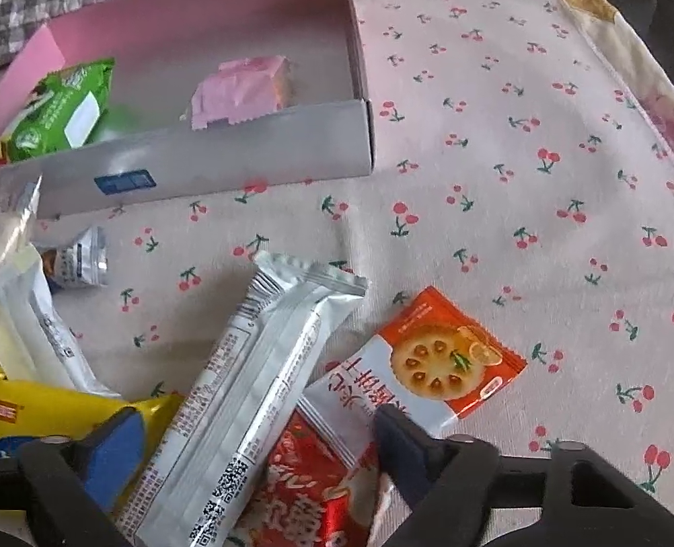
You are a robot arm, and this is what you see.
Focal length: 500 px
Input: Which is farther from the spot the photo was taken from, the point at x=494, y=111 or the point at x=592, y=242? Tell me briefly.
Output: Probably the point at x=494, y=111.
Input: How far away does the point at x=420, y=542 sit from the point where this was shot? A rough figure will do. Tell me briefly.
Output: About 6cm.
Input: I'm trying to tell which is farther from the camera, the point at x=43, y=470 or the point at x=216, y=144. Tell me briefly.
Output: Probably the point at x=216, y=144.
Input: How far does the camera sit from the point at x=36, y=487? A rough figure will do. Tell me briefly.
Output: It's roughly 7cm from the lens.
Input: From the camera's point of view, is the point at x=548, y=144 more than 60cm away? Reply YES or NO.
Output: NO
